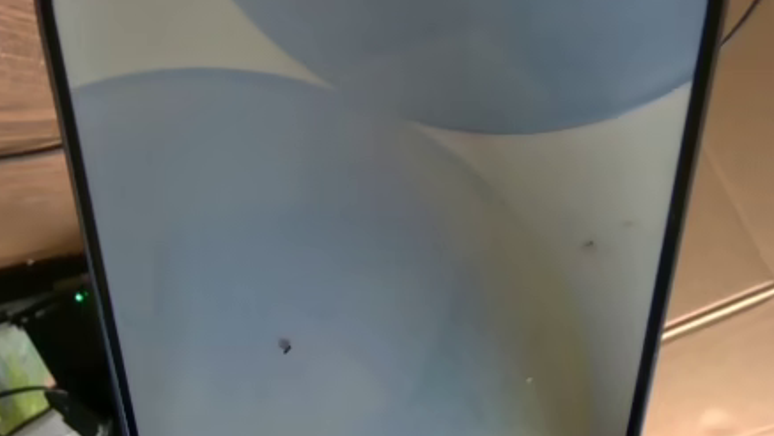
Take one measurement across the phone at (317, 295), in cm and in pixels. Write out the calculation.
Actual span ~ 7.9 cm
Opposite edges: (98, 295), (668, 295)
Span in the image = 668 - 98 = 570 px
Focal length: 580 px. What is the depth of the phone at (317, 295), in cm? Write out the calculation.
Distance = focal length * actual span / span in the image = 580 * 7.9 / 570 = 8.0 cm
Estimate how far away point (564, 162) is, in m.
0.07
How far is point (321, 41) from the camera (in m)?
0.07
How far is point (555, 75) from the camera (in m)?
0.07
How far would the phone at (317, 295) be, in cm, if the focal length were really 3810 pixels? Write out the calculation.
Distance = focal length * actual span / span in the image = 3810 * 7.9 / 570 = 52.8 cm
